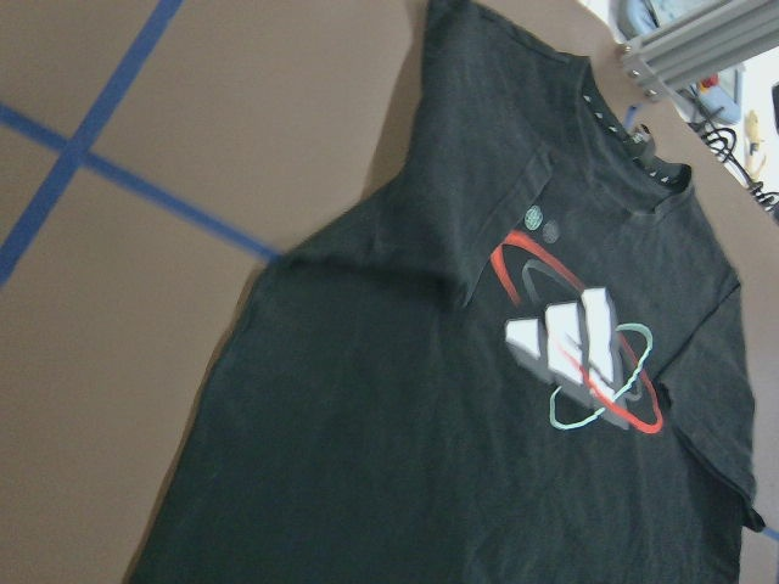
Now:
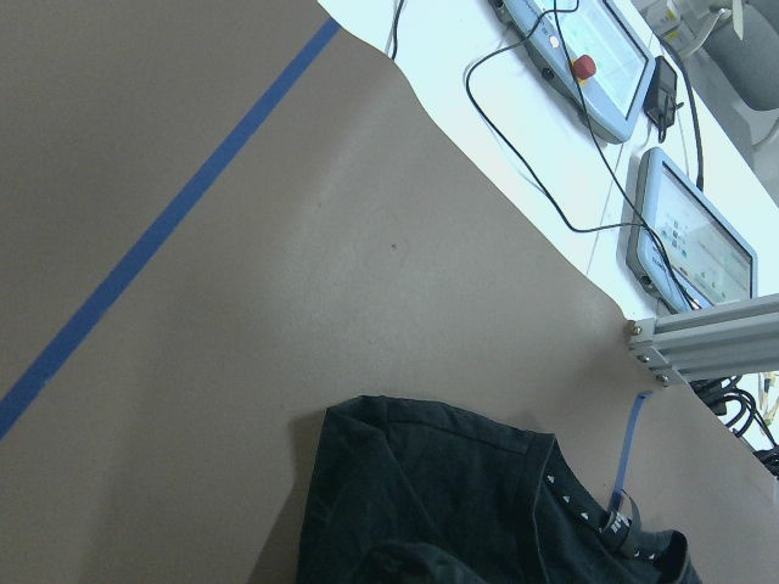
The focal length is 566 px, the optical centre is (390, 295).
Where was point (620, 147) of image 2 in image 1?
out of view
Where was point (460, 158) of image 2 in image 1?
out of view
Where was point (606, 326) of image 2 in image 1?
[600, 46]
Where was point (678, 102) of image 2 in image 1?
out of view
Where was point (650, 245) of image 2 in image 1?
[639, 6]
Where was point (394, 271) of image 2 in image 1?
out of view
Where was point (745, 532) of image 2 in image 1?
[724, 232]
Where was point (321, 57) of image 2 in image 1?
out of view
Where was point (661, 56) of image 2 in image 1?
out of view
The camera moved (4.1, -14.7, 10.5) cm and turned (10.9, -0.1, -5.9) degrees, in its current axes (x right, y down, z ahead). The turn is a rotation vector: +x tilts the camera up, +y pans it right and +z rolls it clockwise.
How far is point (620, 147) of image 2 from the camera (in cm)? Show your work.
Match in image 1: out of view, so can't triangulate
Depth ~ 82.0 cm
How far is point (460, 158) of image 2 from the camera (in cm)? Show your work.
Match in image 1: out of view, so can't triangulate
Depth ~ 45.0 cm
